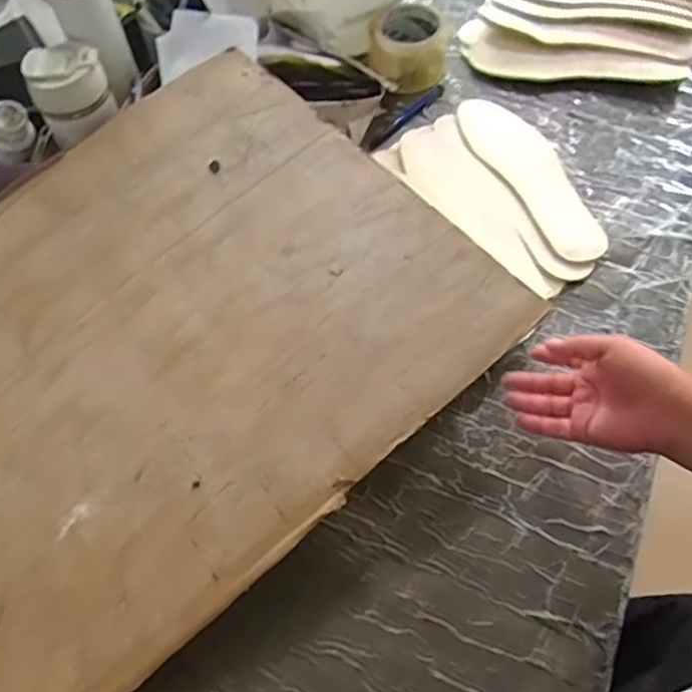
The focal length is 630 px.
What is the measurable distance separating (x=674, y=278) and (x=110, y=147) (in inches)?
24.46

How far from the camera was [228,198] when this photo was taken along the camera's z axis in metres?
0.619

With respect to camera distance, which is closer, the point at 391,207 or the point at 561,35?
the point at 391,207

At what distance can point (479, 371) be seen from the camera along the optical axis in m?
0.515

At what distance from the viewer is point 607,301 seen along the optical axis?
680 millimetres

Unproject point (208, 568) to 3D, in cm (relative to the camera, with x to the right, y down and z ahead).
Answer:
(-10.7, 17.2, 48.1)

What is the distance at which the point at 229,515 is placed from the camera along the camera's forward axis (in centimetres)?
49.4

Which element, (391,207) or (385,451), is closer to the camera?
(385,451)

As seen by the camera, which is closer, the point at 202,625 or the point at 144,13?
the point at 202,625

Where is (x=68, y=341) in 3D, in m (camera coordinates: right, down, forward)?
(-0.257, -0.004, 0.568)

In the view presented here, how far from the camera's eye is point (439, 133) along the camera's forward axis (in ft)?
2.582

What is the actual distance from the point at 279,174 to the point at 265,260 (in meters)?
0.099

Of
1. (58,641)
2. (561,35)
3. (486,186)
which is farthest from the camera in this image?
(561,35)

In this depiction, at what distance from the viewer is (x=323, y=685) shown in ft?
1.657

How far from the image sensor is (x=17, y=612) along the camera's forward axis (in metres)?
0.474

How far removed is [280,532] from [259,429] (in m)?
0.084

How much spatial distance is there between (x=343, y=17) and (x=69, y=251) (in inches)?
18.59

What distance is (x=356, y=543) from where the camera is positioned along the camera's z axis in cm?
56.0

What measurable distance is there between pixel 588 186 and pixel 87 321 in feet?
1.917

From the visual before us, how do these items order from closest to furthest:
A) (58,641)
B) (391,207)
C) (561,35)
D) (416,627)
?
(58,641) → (416,627) → (391,207) → (561,35)

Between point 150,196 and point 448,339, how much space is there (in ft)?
1.120

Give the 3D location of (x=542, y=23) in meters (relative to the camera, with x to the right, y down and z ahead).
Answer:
(0.262, -0.432, 0.855)

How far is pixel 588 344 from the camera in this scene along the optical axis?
19.00 inches
